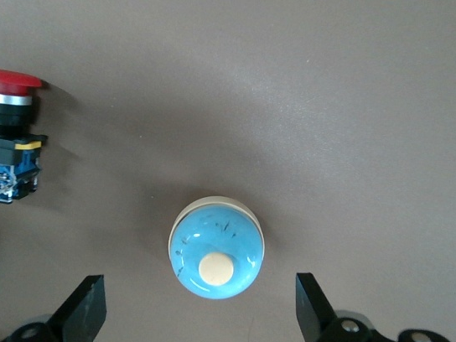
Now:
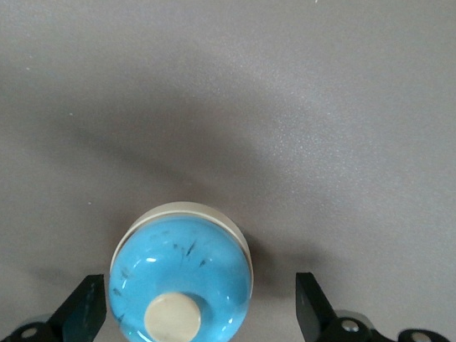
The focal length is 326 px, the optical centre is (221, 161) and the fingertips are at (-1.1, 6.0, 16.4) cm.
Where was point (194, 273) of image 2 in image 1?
[229, 241]
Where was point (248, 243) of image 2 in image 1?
[260, 224]
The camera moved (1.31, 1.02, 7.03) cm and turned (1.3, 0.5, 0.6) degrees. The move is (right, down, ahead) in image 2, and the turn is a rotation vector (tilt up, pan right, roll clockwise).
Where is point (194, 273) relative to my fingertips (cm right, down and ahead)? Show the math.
Same point in image 1: (229, 241)
Lens distortion: small
Corrected for the turn = (229, 241) rotated by (-1.3, -0.5, -0.6) degrees = (227, 249)
Shift in x = 227 - 194 = 33 px
Pixels from centre = 227 - 221 = 6 px
Depth = (focal length * move right - pixels from centre * move ahead) / shift = (326 * 1.31 - 6 * 7.03) / 33 = (427.06 - 42.18) / 33 = 384.88 / 33 = 11.7 cm
Right of the camera = (x - centre x) * depth / focal length = (194 - 221) * 11.7 / 326 = -1.0 cm
Down from the camera = (y - centre y) * depth / focal length = (273 - 161) * 11.7 / 326 = 4.0 cm
Offset = (right, down, depth) - fingertips = (-1.0, 4.0, 11.7) - (-1.1, 6.0, 16.4) = (0.1, -2.0, -4.7) cm
Between the fingers? no
